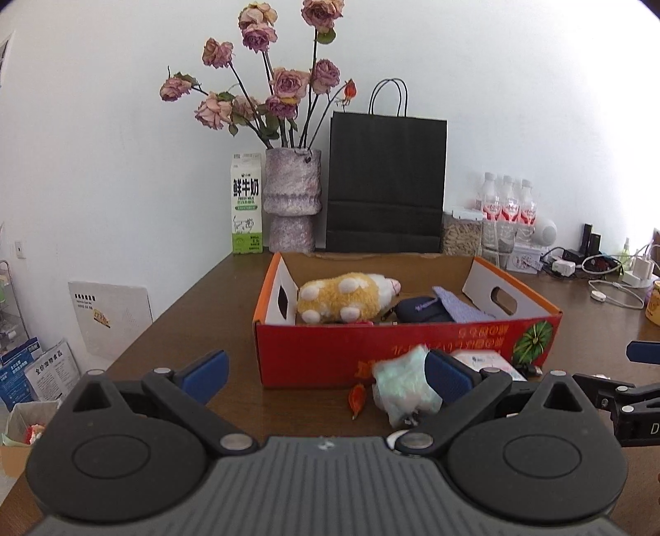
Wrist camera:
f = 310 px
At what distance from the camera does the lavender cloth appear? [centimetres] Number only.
35.3
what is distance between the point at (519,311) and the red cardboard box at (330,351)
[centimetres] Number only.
26.4
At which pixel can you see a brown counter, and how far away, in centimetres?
(198,313), 41.1 cm
